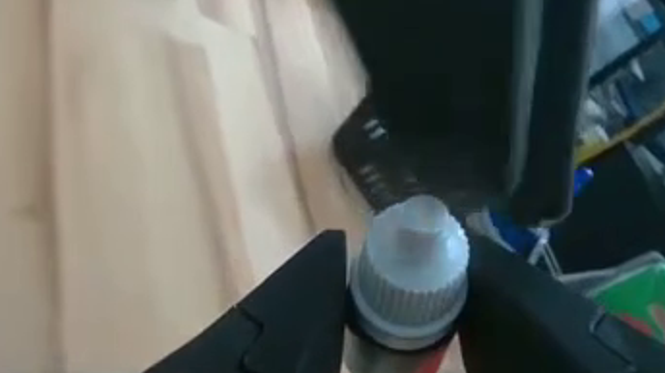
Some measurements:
Operator: Pixel (60, 33) to the small white-capped bottle at (410, 281), how far?
Robot: 0.270 m.
Operator: Which of the two, pixel (157, 6) or pixel (399, 99), is further from the camera?
Robot: Pixel (157, 6).
Operator: How far does pixel (519, 296) sit from pixel (229, 6)?
Robot: 0.373 m.
Operator: What's the distance from my viewpoint to the small white-capped bottle at (410, 281)?
Robot: 0.087 m.
Operator: From this vantage point, how far off is pixel (435, 319)?
Robot: 0.089 m.
Operator: Please report the distance between the lens and pixel (60, 33).
Robot: 0.300 m.
